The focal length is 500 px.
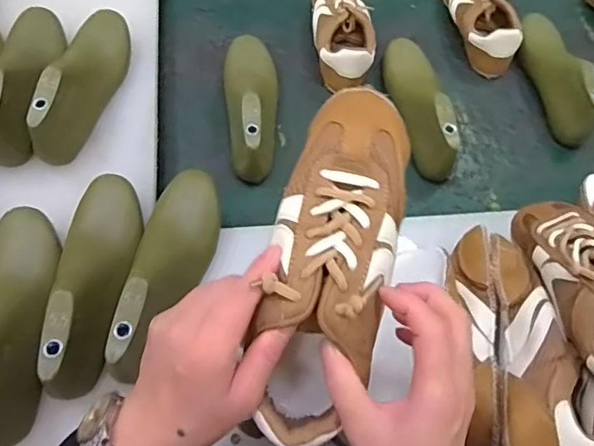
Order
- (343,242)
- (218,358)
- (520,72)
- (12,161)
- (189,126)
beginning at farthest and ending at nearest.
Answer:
(520,72), (189,126), (12,161), (343,242), (218,358)

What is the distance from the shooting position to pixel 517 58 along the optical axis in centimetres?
75.9

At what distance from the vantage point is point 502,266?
1.617 ft

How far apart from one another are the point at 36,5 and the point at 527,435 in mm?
733

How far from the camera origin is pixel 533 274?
0.477m

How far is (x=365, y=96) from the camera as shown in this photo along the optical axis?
0.327 metres

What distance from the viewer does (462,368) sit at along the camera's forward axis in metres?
0.292

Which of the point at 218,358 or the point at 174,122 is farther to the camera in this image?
the point at 174,122

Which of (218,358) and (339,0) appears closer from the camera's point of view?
(218,358)

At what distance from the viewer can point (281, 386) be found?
36.0cm

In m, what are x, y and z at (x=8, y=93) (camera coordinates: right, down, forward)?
(-0.322, -0.145, 0.537)

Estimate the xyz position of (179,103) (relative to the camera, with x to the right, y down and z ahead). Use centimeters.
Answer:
(-17.0, -17.3, 70.2)

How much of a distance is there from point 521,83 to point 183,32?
520mm

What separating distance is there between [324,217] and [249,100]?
0.347 metres

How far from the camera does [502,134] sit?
738mm

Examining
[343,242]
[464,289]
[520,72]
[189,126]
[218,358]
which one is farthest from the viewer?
[520,72]

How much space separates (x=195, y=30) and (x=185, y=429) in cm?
64.0

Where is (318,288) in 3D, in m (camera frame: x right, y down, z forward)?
(0.011, 0.036, 0.290)

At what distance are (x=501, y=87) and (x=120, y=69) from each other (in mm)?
556

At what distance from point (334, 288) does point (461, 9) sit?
0.640 metres

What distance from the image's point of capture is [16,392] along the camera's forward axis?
455 mm

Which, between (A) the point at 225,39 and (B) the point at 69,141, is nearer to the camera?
(B) the point at 69,141

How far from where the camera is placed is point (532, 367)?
425 millimetres
